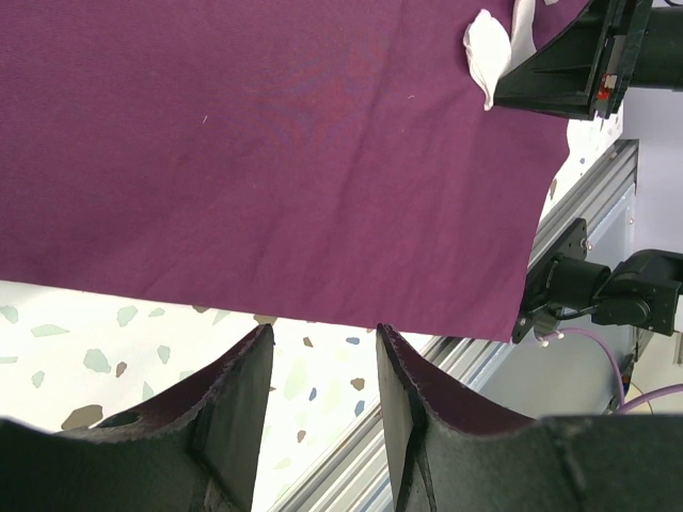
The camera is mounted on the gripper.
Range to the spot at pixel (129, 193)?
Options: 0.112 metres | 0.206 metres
0.206 metres
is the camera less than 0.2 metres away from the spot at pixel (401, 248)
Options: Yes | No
No
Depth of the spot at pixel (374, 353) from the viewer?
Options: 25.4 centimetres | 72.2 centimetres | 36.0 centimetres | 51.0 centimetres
36.0 centimetres
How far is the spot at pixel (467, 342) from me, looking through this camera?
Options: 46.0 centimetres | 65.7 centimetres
46.0 centimetres
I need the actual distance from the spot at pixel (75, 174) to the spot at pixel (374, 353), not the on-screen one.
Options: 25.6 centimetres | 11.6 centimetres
25.6 centimetres
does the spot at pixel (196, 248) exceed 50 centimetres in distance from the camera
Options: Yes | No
No
